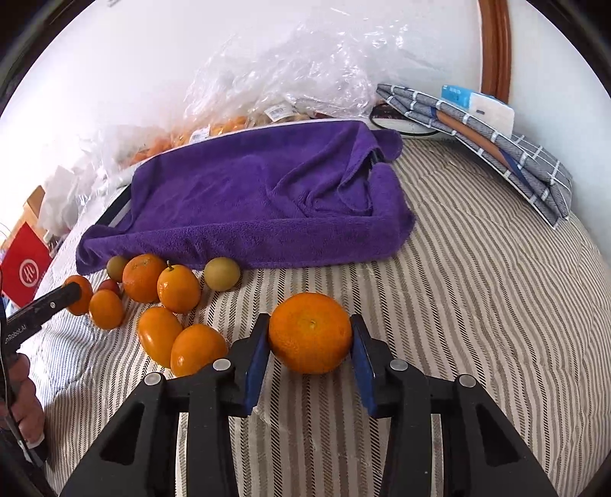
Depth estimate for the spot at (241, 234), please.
5.7 inches.
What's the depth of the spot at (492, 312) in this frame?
4.6 inches.
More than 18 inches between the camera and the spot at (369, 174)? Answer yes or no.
No.
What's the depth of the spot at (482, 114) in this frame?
9.0 inches.
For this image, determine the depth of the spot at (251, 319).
5.5 inches.
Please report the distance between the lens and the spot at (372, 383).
2.7 inches.
